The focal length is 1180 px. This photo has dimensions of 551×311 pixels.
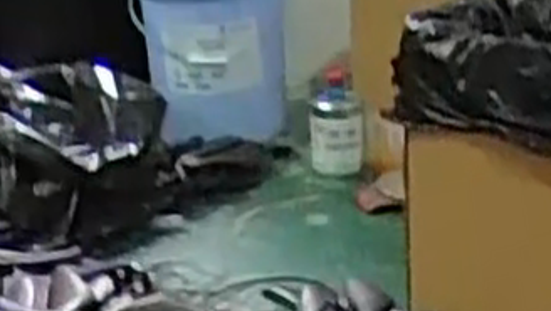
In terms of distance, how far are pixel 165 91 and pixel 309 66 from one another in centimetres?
62.4

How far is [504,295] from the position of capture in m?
1.525

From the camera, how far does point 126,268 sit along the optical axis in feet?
5.389

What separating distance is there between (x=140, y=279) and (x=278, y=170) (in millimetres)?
543

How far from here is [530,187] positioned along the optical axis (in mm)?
1427

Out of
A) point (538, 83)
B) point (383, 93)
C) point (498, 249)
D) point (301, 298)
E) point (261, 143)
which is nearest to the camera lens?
point (538, 83)

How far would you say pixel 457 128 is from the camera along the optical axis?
1.366 m

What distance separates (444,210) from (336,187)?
62.5 centimetres

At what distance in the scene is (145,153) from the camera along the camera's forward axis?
77.26 inches

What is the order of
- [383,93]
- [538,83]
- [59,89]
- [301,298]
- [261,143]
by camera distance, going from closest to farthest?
[538,83] → [301,298] → [59,89] → [261,143] → [383,93]

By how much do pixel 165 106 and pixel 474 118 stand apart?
788 millimetres

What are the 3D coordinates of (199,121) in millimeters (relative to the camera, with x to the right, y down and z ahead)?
(-137, -60, 2158)

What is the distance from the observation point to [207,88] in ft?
7.021

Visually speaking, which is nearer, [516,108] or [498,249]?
[516,108]

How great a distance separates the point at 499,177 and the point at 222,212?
0.680 metres

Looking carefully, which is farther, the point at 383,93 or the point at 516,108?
the point at 383,93

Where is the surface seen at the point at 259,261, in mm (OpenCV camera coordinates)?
(-24, 157, 1763)

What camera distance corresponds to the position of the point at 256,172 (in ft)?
6.888

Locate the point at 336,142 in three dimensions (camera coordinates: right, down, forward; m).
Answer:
(0.108, -0.024, 2.086)

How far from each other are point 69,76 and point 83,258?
0.289m

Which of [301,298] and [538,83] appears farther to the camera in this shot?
[301,298]

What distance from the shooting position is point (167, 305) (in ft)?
5.227

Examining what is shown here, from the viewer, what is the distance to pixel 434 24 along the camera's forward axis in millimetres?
1398
